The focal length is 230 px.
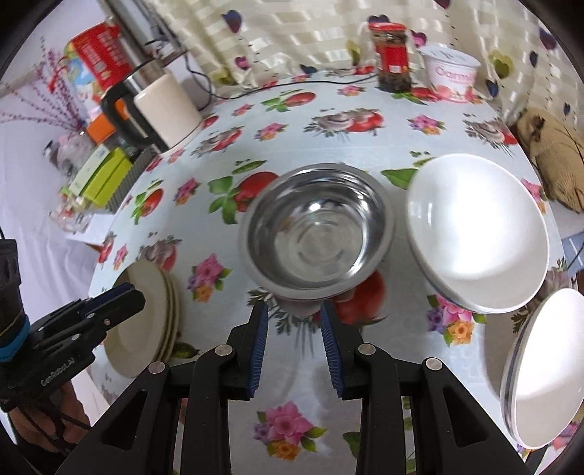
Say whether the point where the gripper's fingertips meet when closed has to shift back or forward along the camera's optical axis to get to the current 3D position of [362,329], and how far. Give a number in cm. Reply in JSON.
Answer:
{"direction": "forward", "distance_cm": 3.1}

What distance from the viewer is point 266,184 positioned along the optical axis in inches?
10.70

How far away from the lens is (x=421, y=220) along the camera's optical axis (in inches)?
4.50

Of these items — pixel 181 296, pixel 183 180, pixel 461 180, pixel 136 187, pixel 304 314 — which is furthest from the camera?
pixel 136 187

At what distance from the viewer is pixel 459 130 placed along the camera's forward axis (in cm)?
21.7

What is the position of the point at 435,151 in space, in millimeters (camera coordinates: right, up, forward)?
(175, 119, 214)

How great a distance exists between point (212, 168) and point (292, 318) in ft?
0.907

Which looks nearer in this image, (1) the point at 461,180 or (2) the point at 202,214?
(1) the point at 461,180

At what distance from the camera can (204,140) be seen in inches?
16.18

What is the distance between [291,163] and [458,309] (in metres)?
0.249

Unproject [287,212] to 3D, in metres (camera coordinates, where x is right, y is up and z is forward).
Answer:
(-0.003, 0.035, 0.217)

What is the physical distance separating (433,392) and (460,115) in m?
0.384

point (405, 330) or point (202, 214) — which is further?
point (202, 214)

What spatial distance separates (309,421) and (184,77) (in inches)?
31.17

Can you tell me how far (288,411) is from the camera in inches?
5.75

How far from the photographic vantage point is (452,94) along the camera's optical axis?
9.36 inches

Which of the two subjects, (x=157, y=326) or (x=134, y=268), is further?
(x=134, y=268)

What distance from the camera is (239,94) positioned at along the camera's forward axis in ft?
1.647

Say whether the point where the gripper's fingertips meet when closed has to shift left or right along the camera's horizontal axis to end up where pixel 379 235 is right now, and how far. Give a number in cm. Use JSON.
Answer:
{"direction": "right", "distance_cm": 6.3}

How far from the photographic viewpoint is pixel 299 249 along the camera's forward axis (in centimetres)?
21.2

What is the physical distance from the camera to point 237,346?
0.082 m

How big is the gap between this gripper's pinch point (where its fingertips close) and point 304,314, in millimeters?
57

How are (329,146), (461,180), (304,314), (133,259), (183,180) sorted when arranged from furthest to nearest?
1. (183,180)
2. (133,259)
3. (329,146)
4. (304,314)
5. (461,180)

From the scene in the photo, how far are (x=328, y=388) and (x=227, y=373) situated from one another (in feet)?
0.373

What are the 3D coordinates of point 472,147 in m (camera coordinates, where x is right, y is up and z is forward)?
(0.235, 0.132, 0.198)

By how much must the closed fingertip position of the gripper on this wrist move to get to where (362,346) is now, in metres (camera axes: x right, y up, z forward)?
(0.027, -0.002, -0.050)

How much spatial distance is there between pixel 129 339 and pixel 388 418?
30.5cm
